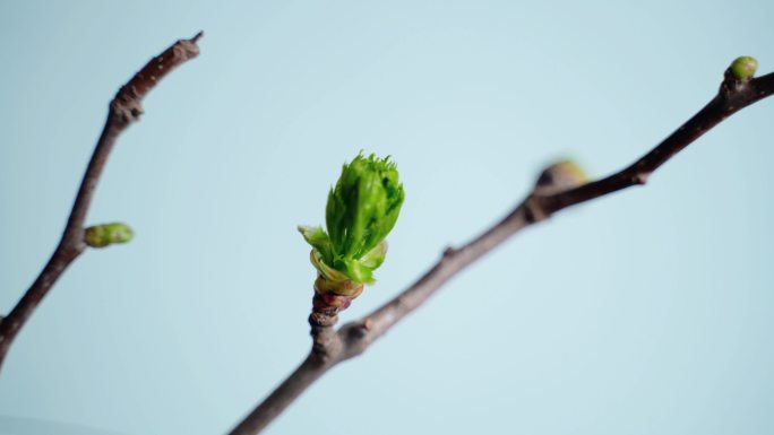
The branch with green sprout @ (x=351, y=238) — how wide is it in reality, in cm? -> 1.1
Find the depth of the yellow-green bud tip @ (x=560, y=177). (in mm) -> 110
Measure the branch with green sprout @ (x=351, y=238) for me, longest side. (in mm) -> 24
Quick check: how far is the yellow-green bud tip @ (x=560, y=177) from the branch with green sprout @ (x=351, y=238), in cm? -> 2.7
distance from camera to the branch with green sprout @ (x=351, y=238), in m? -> 0.106
